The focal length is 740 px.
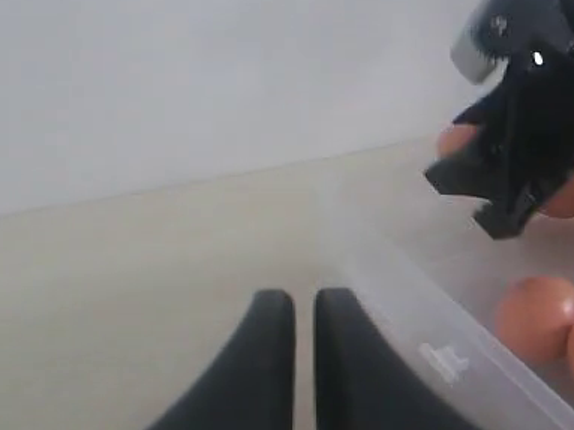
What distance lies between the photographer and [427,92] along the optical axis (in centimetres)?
62.9

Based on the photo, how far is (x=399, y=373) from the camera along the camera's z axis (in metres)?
0.088

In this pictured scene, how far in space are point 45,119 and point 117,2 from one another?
0.109m

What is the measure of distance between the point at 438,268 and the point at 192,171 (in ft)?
0.825

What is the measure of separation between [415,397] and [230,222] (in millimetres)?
481

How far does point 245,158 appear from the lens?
0.625 meters

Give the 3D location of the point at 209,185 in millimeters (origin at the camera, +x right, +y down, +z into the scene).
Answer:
(-66, -26, 627)

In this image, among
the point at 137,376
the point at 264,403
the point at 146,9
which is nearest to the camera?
the point at 264,403

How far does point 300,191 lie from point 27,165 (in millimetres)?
217

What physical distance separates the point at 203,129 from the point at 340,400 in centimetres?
53.4

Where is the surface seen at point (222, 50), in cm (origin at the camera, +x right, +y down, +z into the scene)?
(-5.1, -13.0, 57.6)

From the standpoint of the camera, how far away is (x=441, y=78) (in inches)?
24.64

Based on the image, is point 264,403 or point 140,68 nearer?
point 264,403

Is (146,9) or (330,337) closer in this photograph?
(330,337)

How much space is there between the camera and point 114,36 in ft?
1.820

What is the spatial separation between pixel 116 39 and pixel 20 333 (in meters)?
0.226

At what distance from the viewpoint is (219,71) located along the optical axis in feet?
1.916

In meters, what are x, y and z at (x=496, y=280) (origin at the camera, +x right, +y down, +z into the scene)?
(0.123, 0.038, 0.432)

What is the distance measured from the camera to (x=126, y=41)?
21.99 inches

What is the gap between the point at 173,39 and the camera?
22.23 inches

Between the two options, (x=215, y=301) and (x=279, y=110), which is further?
(x=279, y=110)

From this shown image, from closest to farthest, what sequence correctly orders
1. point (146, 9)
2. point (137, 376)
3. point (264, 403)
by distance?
point (264, 403)
point (137, 376)
point (146, 9)

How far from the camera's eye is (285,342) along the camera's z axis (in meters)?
0.096
